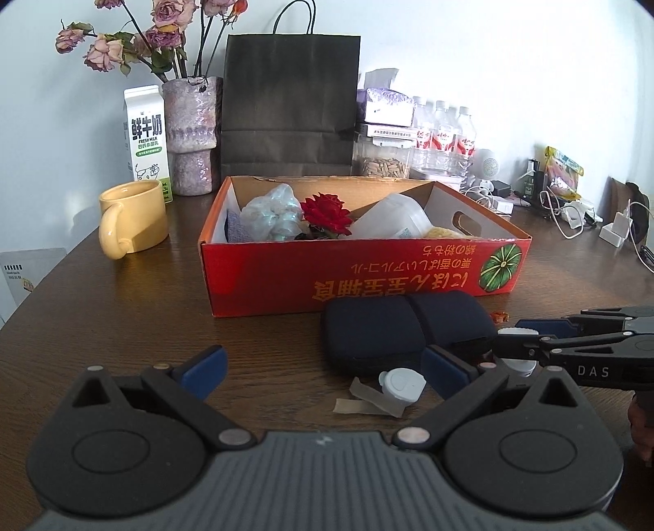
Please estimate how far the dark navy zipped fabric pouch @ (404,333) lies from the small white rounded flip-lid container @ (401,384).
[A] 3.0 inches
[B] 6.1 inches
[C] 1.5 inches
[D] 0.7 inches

C

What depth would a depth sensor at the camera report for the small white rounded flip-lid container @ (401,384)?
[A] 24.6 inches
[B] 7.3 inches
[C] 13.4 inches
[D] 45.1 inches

B

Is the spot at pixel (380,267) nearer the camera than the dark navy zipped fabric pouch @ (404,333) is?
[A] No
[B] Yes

A

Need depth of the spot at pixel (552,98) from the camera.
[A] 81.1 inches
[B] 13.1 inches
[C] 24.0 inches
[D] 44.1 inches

C

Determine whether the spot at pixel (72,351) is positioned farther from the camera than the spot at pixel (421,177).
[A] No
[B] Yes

A

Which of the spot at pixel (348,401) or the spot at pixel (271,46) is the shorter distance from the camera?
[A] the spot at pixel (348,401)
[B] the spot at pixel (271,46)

A

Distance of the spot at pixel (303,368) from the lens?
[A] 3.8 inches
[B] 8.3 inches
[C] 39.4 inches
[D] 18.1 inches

B

